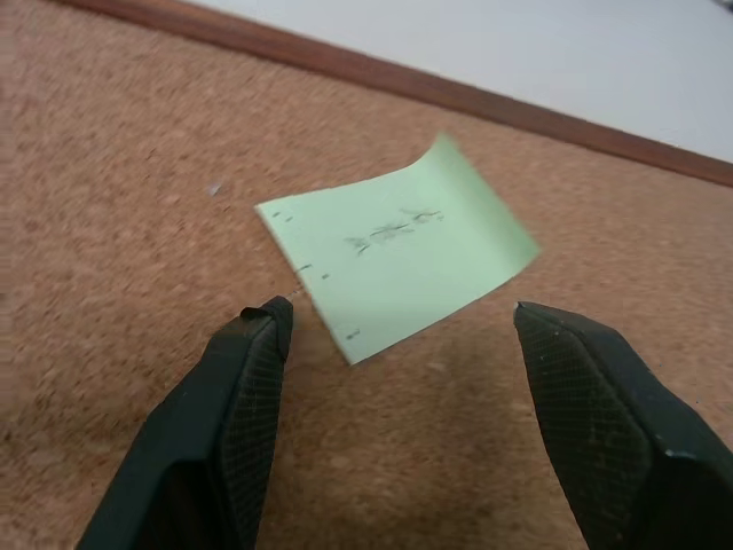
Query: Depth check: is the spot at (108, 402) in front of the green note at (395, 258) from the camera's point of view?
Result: Yes.
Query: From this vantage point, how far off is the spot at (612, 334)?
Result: It's roughly 3.2 in from the lens.
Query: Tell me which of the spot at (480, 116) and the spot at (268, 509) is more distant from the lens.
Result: The more distant is the spot at (480, 116).
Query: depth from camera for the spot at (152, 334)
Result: The camera is 3.9 in from the spot at (152, 334).
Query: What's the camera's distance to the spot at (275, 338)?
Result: Somewhere near 3.9 in.
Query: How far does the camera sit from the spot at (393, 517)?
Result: It's roughly 3.8 in from the lens.
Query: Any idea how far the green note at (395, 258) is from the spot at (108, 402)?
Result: roughly 3.2 in
